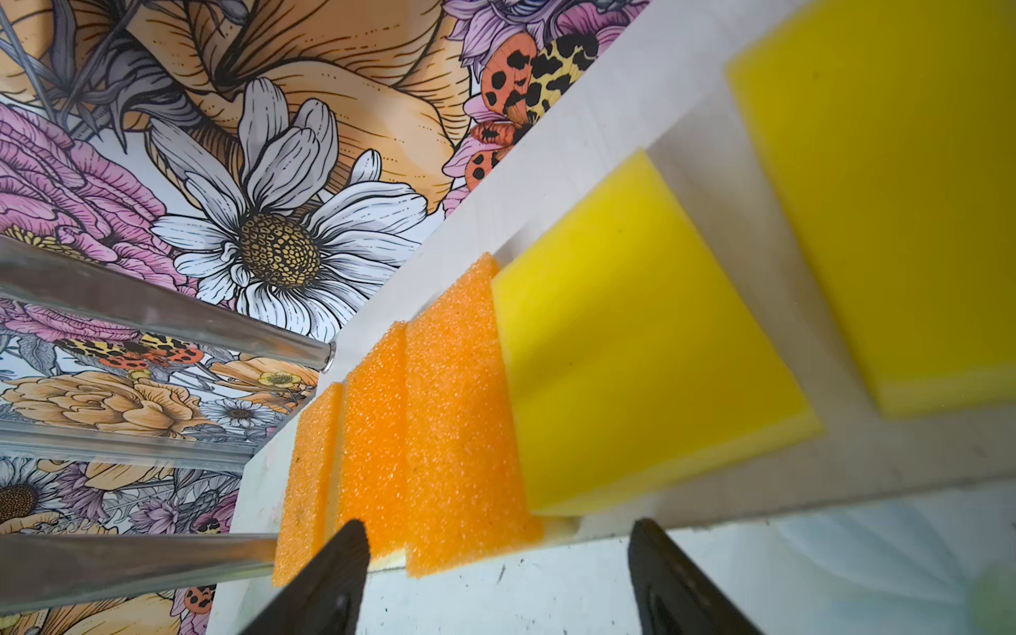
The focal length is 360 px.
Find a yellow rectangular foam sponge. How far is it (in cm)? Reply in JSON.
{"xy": [654, 389], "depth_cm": 8.9}
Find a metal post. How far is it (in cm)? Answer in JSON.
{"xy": [107, 302], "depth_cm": 25.0}
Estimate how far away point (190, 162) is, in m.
0.300
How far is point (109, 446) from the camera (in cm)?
66.7
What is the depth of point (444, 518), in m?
0.139
